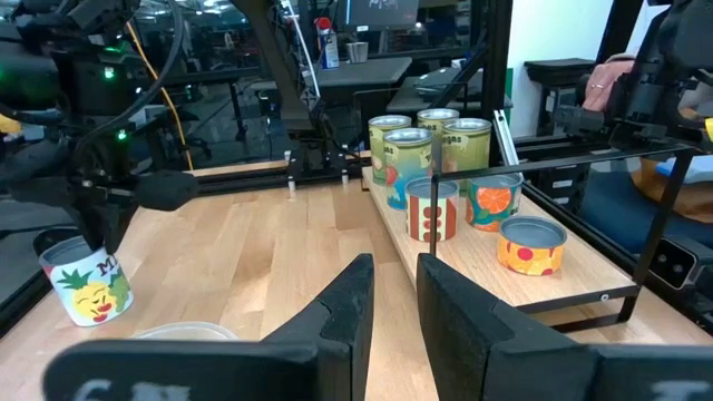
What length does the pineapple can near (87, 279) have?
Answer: 10.1 centimetres
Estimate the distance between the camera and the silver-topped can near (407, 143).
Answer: 45.7 centimetres
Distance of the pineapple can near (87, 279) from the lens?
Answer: 38.3 centimetres
